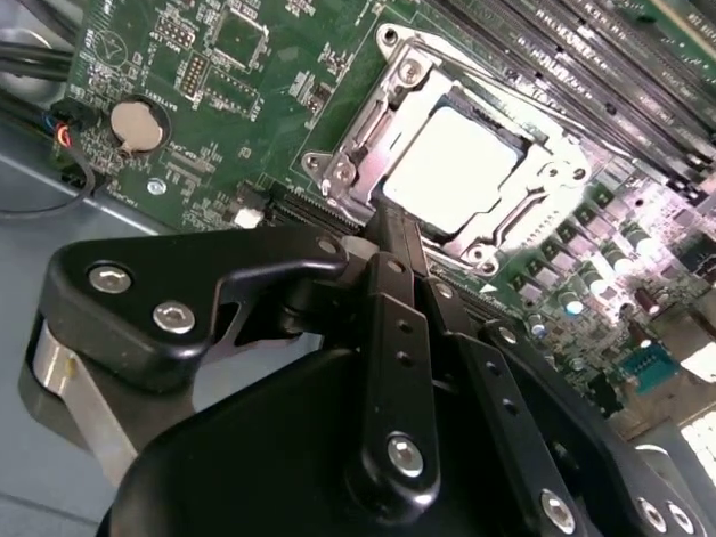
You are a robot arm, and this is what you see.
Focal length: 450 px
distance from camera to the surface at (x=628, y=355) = 0.240 metres
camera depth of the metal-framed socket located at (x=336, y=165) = 0.181 metres
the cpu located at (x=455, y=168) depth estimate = 0.177 metres
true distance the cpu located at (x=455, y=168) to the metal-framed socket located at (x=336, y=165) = 0.047 metres
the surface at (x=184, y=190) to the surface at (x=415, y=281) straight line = 0.122 metres
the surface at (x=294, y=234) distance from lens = 0.110 metres
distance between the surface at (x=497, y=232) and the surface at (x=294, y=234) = 0.115 metres
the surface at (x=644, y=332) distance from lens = 0.224 metres
